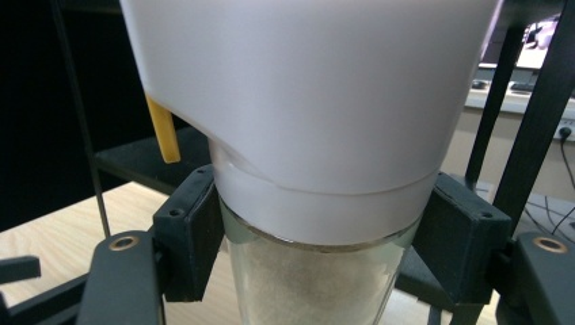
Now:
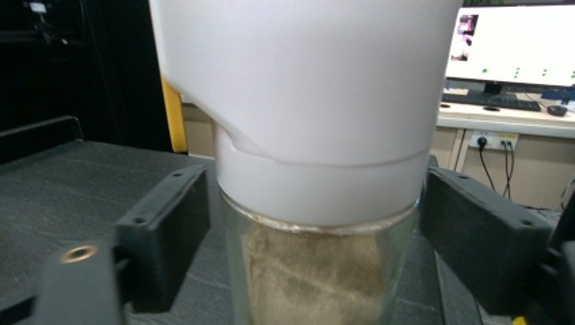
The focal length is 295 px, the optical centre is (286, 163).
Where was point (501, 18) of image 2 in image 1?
out of view
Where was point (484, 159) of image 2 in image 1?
[566, 153]
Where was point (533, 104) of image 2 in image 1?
out of view
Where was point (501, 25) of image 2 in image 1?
out of view
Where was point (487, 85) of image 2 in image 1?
out of view
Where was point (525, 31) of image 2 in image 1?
out of view
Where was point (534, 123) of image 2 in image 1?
out of view
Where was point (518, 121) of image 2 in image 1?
out of view
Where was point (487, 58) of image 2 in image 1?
out of view
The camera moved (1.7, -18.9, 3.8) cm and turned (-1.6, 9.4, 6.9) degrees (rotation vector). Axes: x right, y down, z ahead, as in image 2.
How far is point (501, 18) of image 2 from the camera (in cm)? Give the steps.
In image 1: out of view, so can't triangulate
Estimated depth ≈ 155.2 cm
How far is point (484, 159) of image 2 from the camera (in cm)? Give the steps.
In image 1: (566, 153)
Lens distortion: small
Without the rotation = (566, 153) rotated by (1.6, -9.4, -6.9) degrees = (483, 120)
Parallax in y = 120 - 159 = -39 px
Pixels from centre = 120 - 163 = -43 px
Depth = (focal length · move down - pixels from centre · move ahead) / parallax = (295 · (-18.9) - (-43) · 3.8) / (-39) = (-5575.5 - (-163.4)) / (-39) = -5412.1 / (-39) = 138.8 cm
